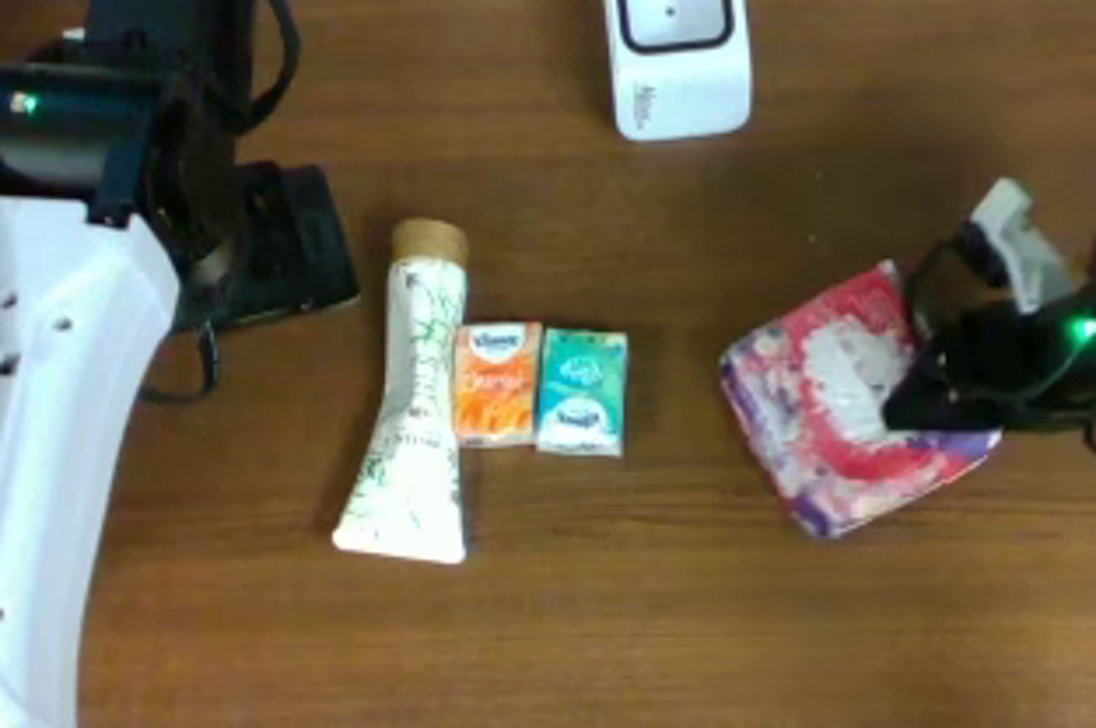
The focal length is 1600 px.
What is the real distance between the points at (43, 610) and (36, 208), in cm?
12.9
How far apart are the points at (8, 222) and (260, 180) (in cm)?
21.3
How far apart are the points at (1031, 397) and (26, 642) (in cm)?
54.7
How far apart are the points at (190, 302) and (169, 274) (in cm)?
12.7
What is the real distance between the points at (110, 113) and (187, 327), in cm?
18.8
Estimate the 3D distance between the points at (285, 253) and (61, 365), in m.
0.231
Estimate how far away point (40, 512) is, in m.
0.463
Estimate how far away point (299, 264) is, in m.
0.702
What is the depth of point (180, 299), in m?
0.646
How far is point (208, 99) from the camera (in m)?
0.595
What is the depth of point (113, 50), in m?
0.576
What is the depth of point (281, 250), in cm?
70.1
